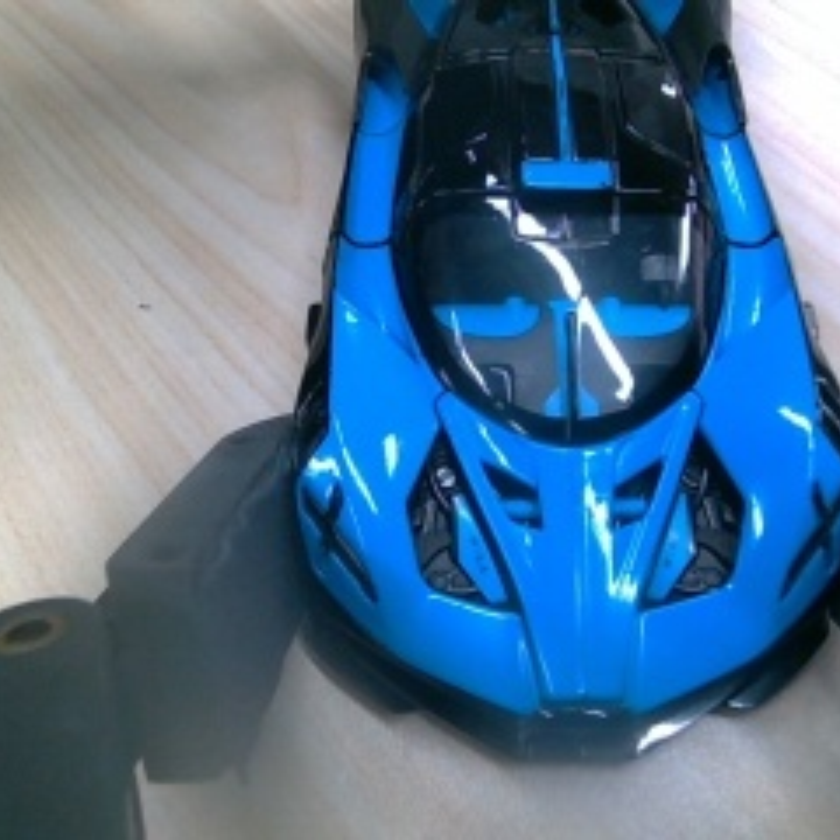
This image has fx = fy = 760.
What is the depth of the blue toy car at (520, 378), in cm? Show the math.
True size ≈ 5.9 cm
Edges: (306, 378), (831, 378)
Size in the image = 831 − 306 = 525 px
Depth = focal length × true size / size in the image = 760 × 5.9 / 525 = 8.5 cm
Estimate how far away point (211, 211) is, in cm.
13.9
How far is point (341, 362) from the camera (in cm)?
8.4
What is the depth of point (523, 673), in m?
0.073
